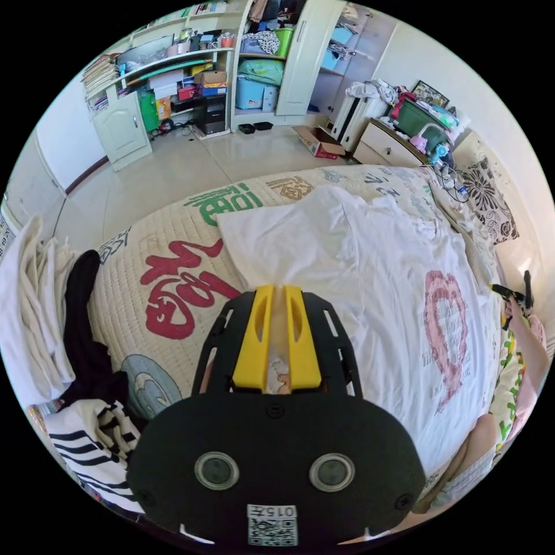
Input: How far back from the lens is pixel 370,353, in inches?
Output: The camera is 6.6 in from pixel 370,353.
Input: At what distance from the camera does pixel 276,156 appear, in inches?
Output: The camera is 40.7 in from pixel 276,156.
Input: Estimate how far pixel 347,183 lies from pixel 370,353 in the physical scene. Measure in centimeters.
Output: It comes to 34.1 cm.
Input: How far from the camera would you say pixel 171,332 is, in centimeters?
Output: I'd estimate 14.6 cm.
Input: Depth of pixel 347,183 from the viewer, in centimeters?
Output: The camera is 30.6 cm from pixel 347,183.
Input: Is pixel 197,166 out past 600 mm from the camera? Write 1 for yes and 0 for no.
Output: 1
